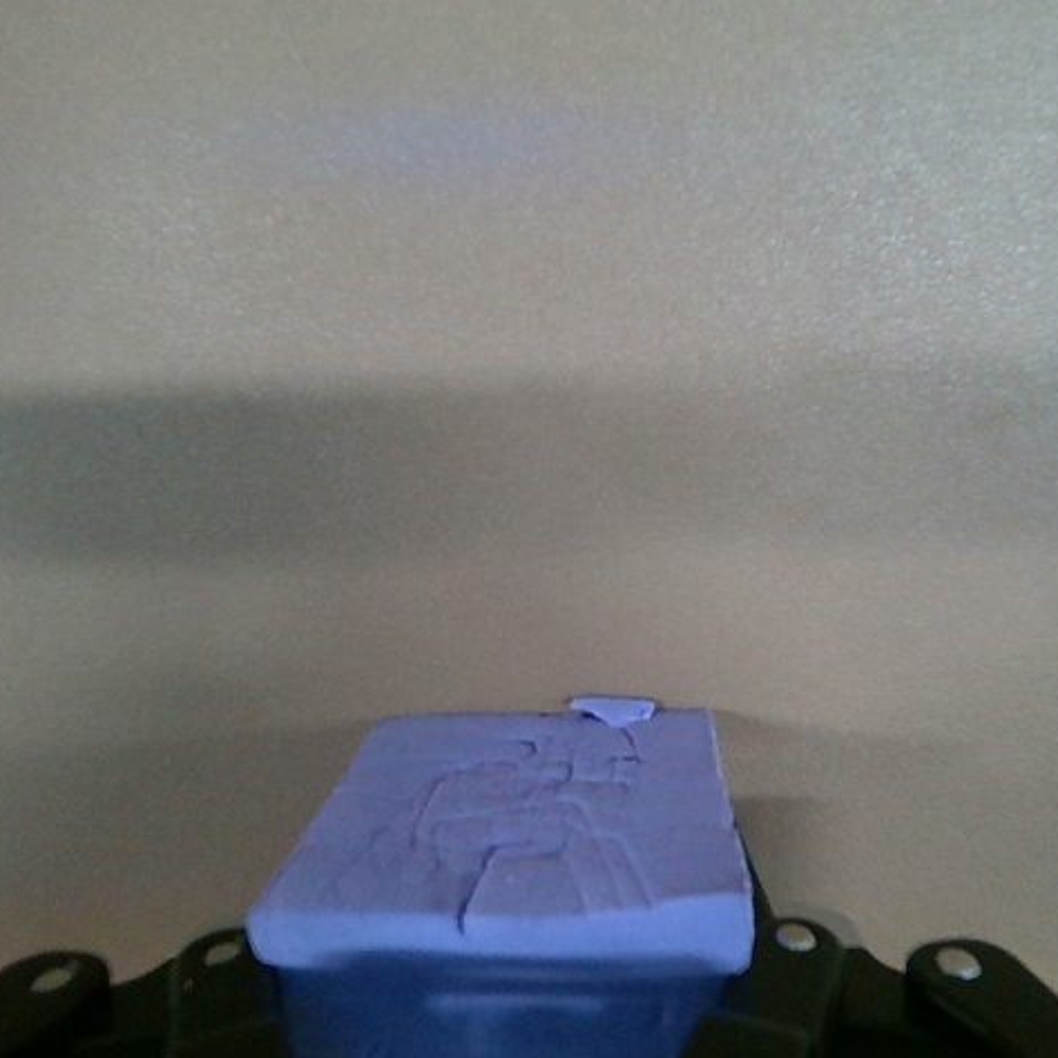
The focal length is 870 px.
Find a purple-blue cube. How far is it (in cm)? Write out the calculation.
Pixel: (514, 889)
Endpoints: (271, 883), (748, 883)
Size in pixels = 748 - 271 = 477 px
Real size: about 5.8 cm
Distance = focal length * real size / size in pixels = 870 * 5.8 / 477 = 10.6 cm
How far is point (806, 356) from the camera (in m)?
0.141
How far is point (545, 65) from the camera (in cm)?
13.3
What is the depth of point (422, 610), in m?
0.154
